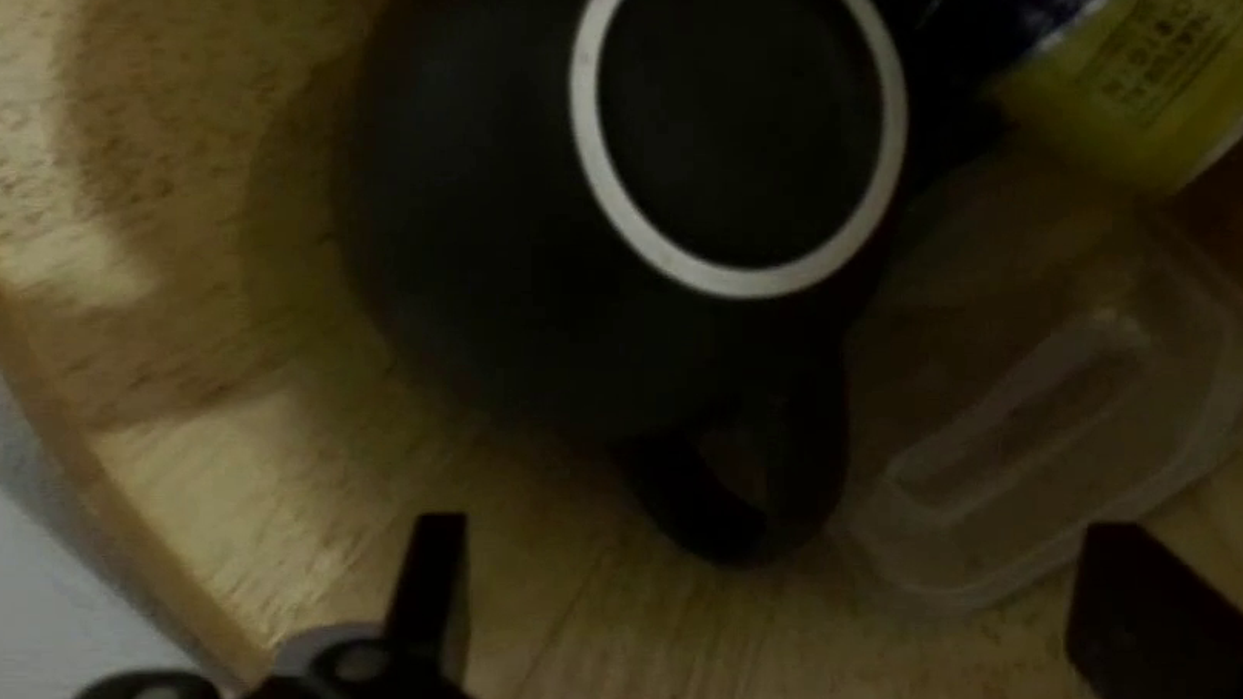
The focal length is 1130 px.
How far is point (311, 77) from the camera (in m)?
0.24
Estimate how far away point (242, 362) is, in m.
0.24
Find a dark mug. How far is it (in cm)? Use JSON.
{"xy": [624, 150], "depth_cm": 17.0}
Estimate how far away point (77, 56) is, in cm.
22.0
